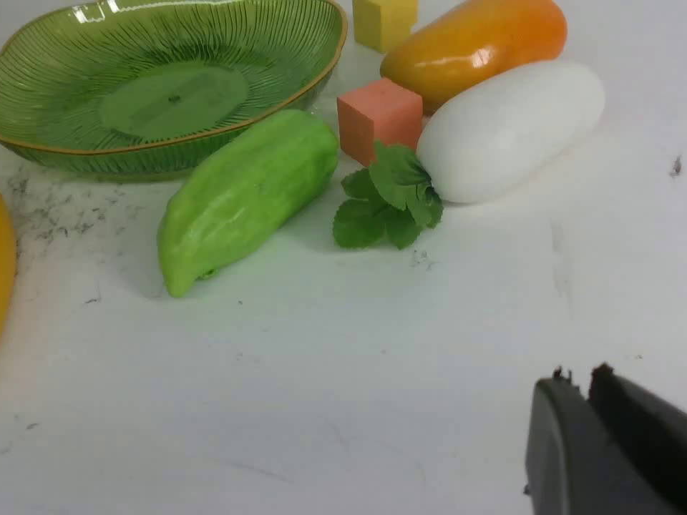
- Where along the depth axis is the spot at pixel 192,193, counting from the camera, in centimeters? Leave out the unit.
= 30.3
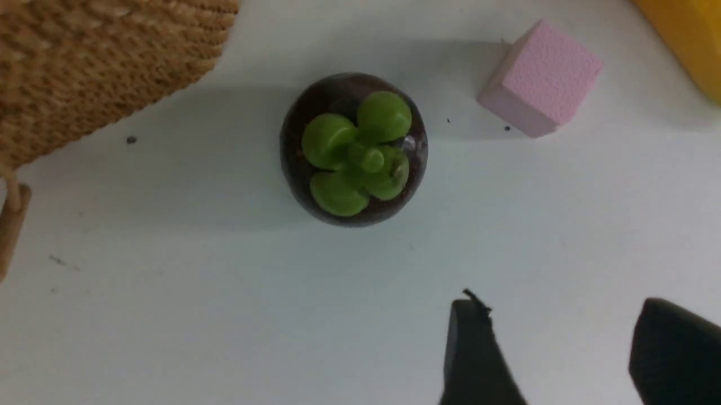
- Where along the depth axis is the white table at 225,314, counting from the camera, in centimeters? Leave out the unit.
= 23.2
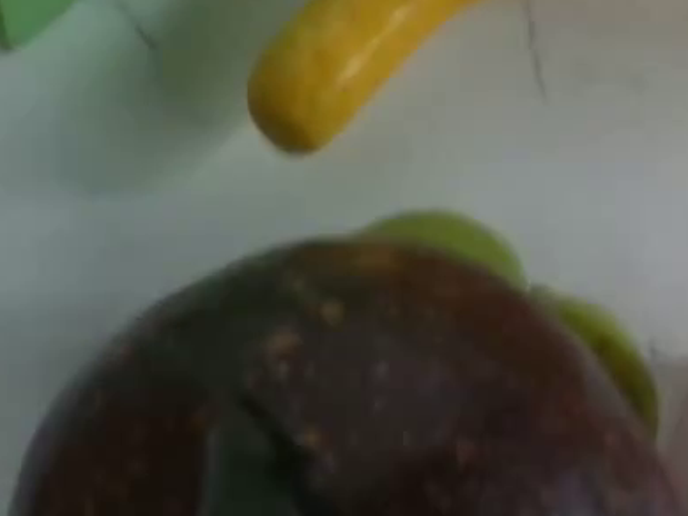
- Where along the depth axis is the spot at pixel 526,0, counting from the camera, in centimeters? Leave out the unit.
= 21.2
